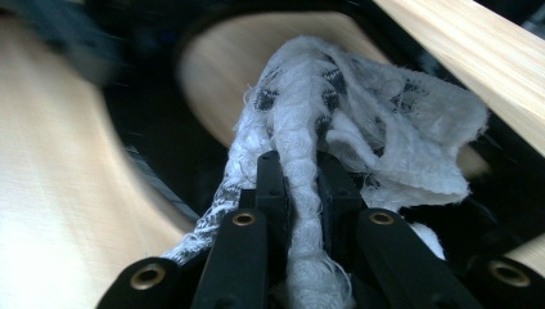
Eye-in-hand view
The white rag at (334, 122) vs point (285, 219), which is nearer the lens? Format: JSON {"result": "point (285, 219)"}
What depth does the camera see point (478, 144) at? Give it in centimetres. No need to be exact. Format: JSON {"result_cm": 18}
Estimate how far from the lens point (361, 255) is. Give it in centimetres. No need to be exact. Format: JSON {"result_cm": 6}
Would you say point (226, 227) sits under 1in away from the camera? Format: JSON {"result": false}
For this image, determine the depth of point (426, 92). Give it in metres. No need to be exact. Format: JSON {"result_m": 0.09}
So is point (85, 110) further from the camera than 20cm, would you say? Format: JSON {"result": false}
